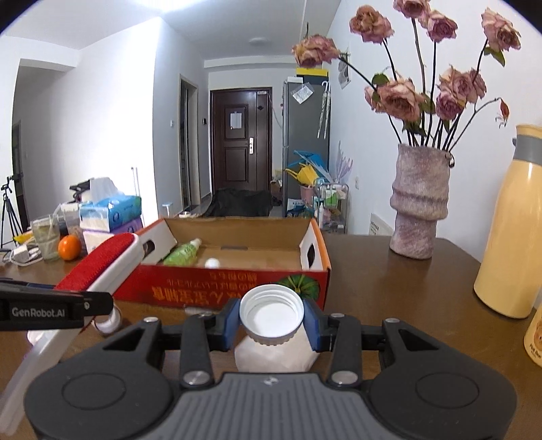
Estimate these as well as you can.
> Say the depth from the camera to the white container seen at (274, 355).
0.21 m
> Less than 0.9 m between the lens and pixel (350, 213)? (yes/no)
no
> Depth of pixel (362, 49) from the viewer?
1.32 m
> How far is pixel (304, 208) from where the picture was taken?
2.81 m
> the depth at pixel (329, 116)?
2.73 m
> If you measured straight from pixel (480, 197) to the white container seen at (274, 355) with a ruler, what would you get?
0.71 m
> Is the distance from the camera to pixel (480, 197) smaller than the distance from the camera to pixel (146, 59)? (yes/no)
yes
